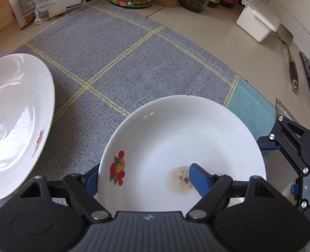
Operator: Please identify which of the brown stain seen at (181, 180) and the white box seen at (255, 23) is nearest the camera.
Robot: The brown stain is nearer.
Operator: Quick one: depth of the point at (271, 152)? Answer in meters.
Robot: 0.213 meters or so.
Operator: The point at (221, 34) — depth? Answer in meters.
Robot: The camera is 0.301 meters from the point at (221, 34).
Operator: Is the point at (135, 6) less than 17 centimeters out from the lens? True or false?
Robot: false
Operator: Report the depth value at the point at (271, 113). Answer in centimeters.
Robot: It's about 24.6 centimeters away.
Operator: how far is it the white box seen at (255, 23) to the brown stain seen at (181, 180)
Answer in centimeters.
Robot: About 41.3 centimeters apart.
